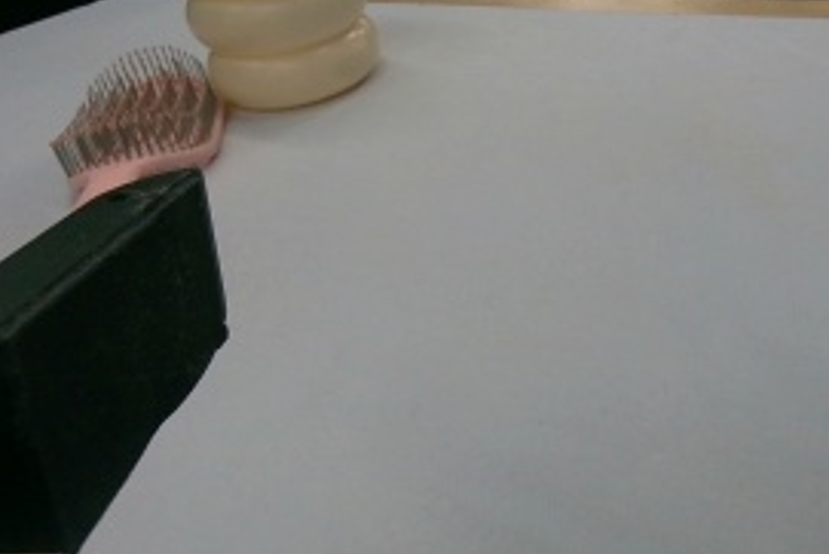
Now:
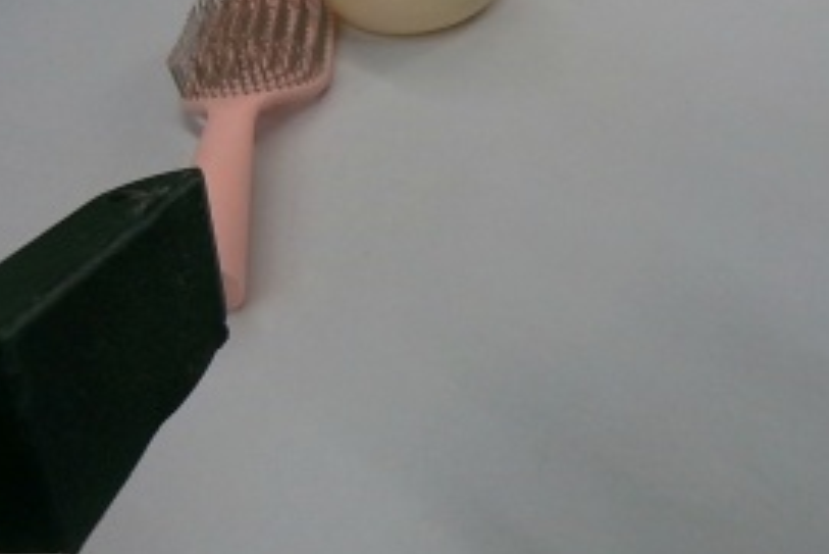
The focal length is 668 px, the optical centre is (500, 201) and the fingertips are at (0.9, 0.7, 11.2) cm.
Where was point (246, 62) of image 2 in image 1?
[133, 137]
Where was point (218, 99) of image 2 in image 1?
[104, 167]
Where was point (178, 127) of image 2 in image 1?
[64, 204]
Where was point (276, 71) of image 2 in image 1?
[162, 141]
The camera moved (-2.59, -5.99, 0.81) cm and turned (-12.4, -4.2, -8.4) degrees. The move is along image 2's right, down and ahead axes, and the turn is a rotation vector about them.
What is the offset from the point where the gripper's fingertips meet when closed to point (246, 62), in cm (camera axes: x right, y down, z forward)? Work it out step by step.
In image 1: (133, 137)
Lens distortion: small
Corrected for the turn = (133, 137) rotated by (12.4, 4.2, 8.4) degrees = (201, -60)
Parallax in y = -60 - 62 = -122 px
Pixels from centre = -60 - 201 = -261 px
Depth = (focal length · move down - pixels from centre · move ahead) / parallax = (668 · (-5.99) - (-261) · 0.81) / (-122) = (-4001.32 - (-211.41)) / (-122) = -3789.91 / (-122) = 31.1 cm
Right of the camera = (x - centre x) · depth / focal length = (246 - 500) · 31.1 / 668 = -11.8 cm
Down from the camera = (y - centre y) · depth / focal length = (62 - 201) · 31.1 / 668 = -6.5 cm
Offset = (right, down, depth) - fingertips = (-11.8, -6.5, 31.1) - (0.9, 0.7, 11.2) = (-12.7, -7.2, 19.9) cm
If I closed now, would that point be between the fingertips? no
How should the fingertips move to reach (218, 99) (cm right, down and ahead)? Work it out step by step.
In image 1: (104, 167)
Lens distortion: small
Corrected for the turn = (104, 167) rotated by (12.4, 4.2, 8.4) degrees = (172, -32)
Parallax in y = -32 - 99 = -131 px
Pixels from centre = -32 - 201 = -233 px
Depth = (focal length · move down - pixels from centre · move ahead) / parallax = (668 · (-5.99) - (-233) · 0.81) / (-131) = (-4001.32 - (-188.73)) / (-131) = -3812.59 / (-131) = 29.1 cm
Right of the camera = (x - centre x) · depth / focal length = (218 - 500) · 29.1 / 668 = -12.3 cm
Down from the camera = (y - centre y) · depth / focal length = (99 - 201) · 29.1 / 668 = -4.4 cm
Offset = (right, down, depth) - fingertips = (-12.3, -4.4, 29.1) - (0.9, 0.7, 11.2) = (-13.2, -5.1, 17.9) cm
If I closed now, would that point be between the fingertips? no
